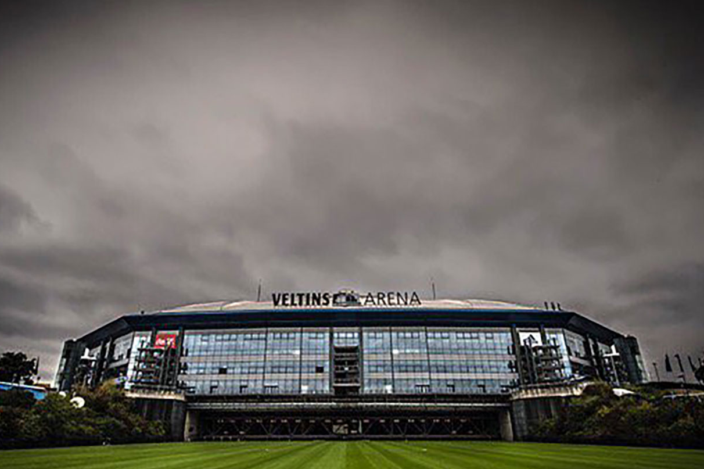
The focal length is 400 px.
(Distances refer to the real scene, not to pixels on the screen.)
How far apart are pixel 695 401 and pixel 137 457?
130 feet

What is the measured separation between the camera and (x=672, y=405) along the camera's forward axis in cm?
3282

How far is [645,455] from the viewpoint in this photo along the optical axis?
22878mm

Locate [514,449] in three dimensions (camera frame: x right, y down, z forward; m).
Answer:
(14.26, 19.14, 35.75)

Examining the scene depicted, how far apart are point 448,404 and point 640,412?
126ft

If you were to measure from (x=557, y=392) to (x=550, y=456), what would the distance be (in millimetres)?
38554

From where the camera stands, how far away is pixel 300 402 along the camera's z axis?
2699 inches

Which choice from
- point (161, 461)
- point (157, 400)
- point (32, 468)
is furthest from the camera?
point (157, 400)

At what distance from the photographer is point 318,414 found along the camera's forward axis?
71.9m

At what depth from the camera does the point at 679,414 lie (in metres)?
31.2

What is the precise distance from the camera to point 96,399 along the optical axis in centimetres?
4721

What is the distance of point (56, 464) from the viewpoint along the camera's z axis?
18403 mm

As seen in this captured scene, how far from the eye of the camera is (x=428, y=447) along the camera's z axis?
1587 inches

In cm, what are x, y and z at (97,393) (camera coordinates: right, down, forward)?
(-3183, 1999, 4866)

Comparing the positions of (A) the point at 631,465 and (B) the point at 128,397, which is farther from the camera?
(B) the point at 128,397

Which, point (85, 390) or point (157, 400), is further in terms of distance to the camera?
point (157, 400)

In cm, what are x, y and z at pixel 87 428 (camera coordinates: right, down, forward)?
(-2614, 1927, 3829)

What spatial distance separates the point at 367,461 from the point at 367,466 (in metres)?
3.13

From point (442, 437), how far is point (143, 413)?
5221cm

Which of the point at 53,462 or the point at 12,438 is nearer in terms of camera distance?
the point at 53,462

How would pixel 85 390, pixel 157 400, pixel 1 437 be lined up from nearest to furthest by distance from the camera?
pixel 1 437 < pixel 85 390 < pixel 157 400

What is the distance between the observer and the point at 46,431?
32418 millimetres

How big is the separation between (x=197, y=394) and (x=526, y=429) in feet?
194
